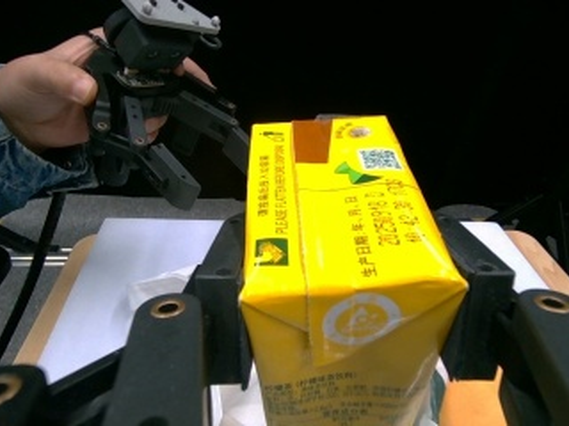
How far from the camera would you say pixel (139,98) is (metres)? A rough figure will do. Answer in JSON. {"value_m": 0.29}
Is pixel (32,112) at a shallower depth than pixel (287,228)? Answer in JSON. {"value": false}
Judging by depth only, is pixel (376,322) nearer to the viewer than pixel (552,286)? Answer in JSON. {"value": true}
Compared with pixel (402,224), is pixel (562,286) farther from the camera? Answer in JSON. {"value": true}
